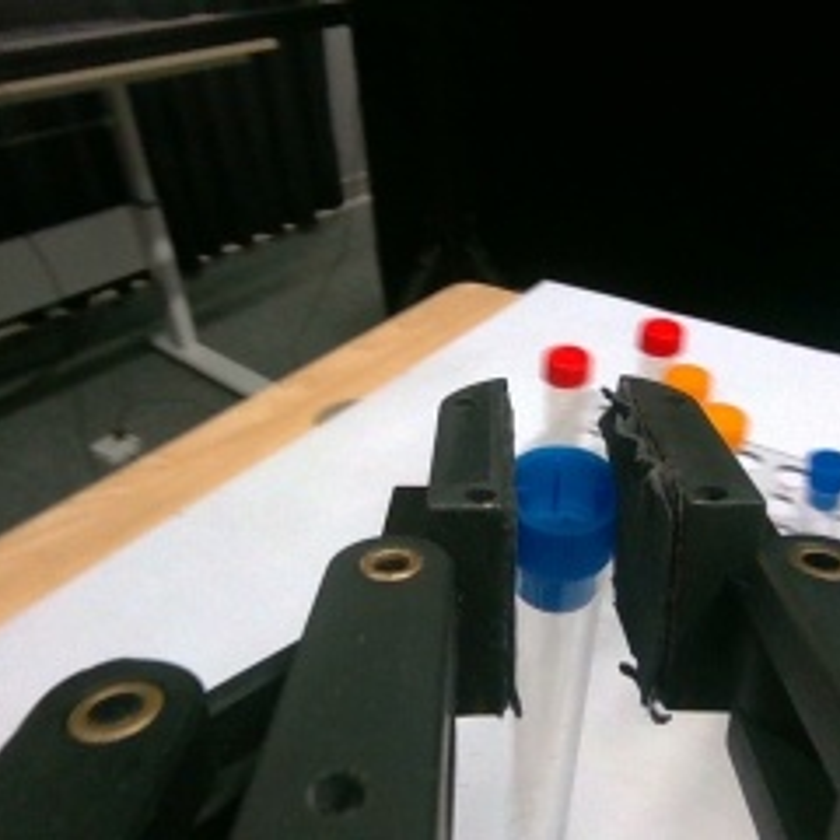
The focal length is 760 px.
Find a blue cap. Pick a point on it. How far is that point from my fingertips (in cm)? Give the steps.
Where the fingertips would meet: at (554, 471), depth ≈ 11.4 cm
Blue cap: at (565, 477), depth ≈ 9.4 cm
Forward = object depth − fingertip depth = 9.4 − 11.4 = -2.0 cm
Right of the fingertips ≈ 0.0 cm
Down from the fingertips ≈ -0.1 cm
Straight-line distance = √(forward² + right² + down²) = √((-2.0)² + 0.0² + (-0.1)²) = 2.0 cm
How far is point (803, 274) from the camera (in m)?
0.957
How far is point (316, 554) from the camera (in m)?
0.417
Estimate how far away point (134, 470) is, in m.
0.520
